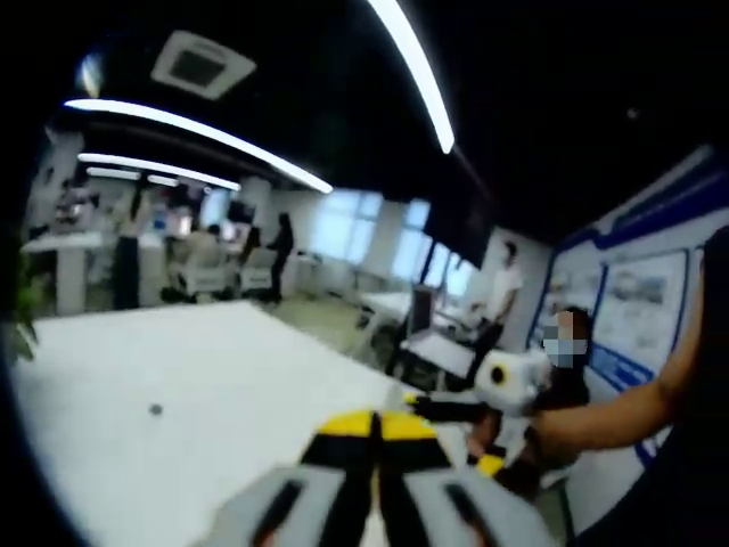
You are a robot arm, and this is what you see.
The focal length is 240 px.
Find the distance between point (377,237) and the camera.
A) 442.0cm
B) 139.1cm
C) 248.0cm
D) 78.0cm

A

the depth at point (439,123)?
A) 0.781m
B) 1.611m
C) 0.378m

B

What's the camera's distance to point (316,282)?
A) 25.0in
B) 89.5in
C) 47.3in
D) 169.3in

D

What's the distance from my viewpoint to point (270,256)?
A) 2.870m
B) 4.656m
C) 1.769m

A

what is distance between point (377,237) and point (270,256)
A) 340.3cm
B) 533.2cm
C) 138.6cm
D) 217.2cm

D

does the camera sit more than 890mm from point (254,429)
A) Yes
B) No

B

